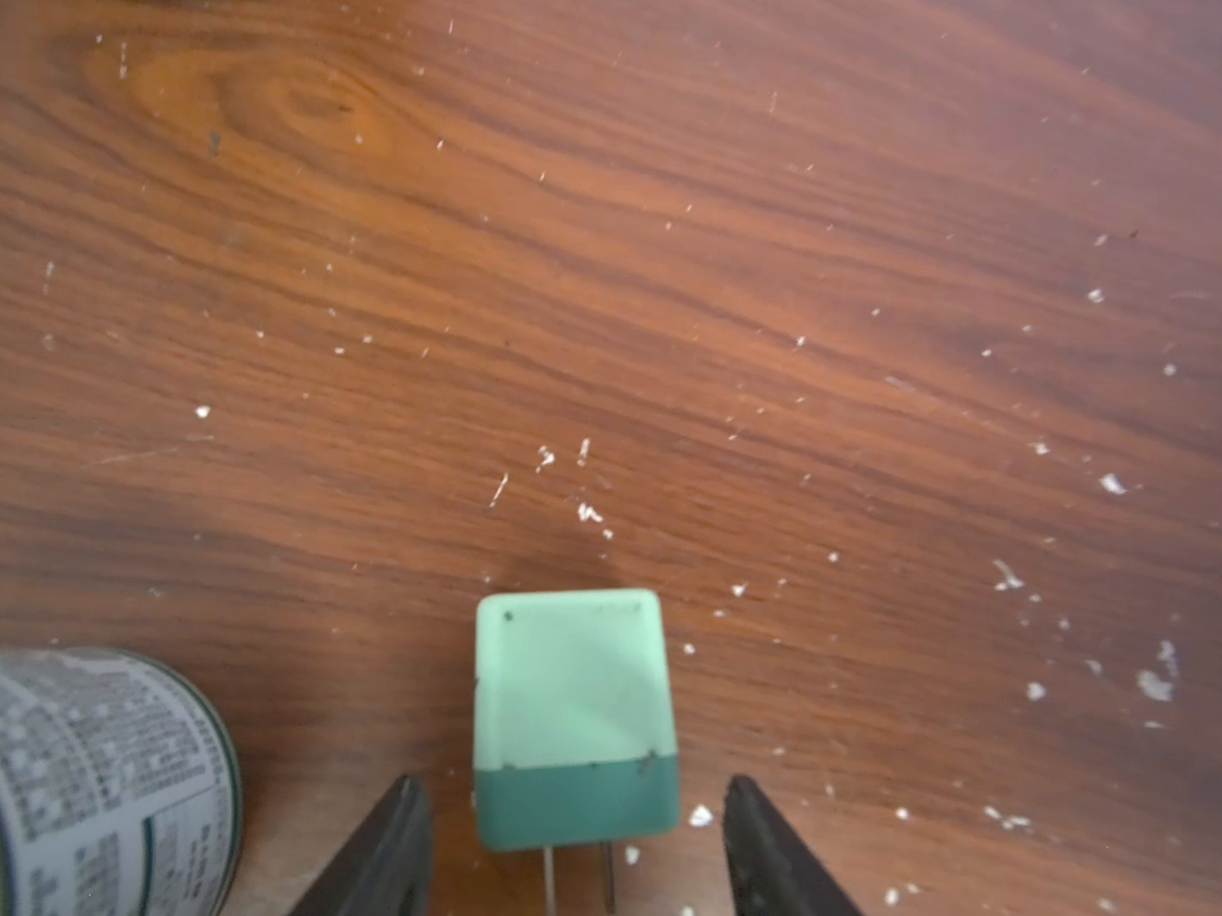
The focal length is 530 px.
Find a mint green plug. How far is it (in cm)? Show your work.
Position in the image: (575, 731)
Endpoints: (474, 724), (673, 712)
Size in pixels = √((673 − 474)² + (724 − 712)²) = 199 px
Real size ≈ 3.9 cm
Distance from the camera = focal length × real size ÷ size in pixels = 530 × 3.9 ÷ 199 = 10.4 cm
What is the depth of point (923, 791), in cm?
13.7
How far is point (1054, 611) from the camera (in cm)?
15.5
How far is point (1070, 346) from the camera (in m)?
0.180
